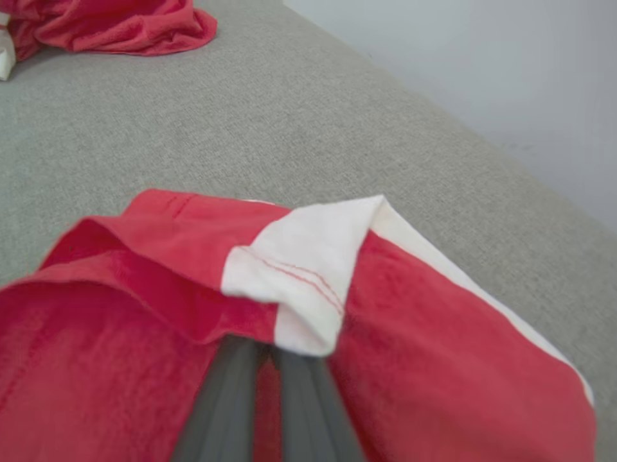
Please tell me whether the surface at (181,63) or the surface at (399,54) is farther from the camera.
surface at (399,54)

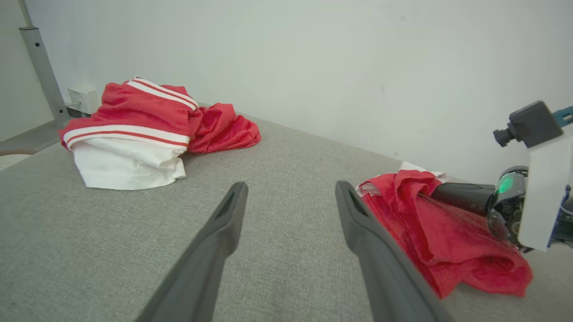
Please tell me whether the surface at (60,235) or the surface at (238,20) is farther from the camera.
surface at (238,20)

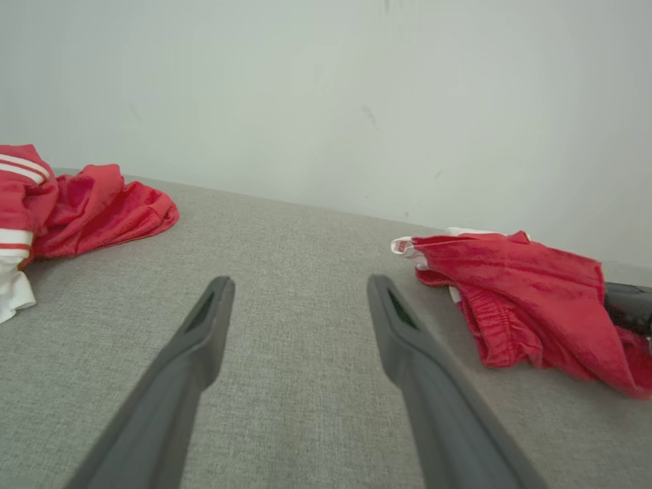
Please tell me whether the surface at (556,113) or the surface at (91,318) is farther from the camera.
surface at (556,113)

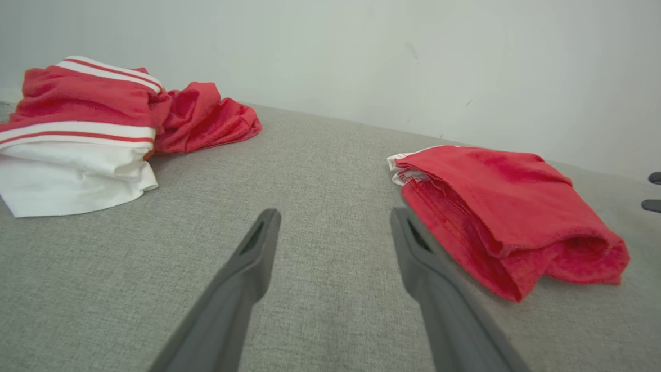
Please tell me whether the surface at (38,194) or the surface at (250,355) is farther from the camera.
surface at (38,194)

